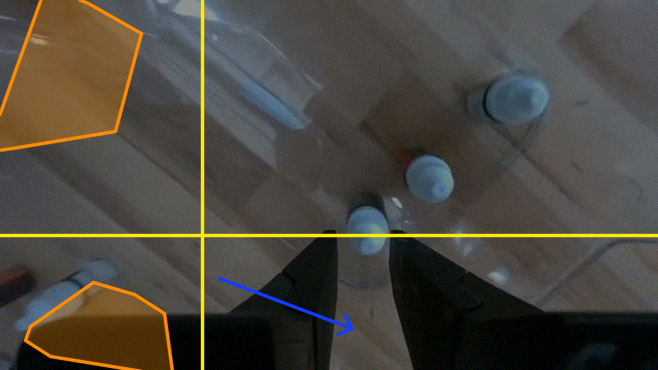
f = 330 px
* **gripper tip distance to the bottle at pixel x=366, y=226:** 3 centimetres.
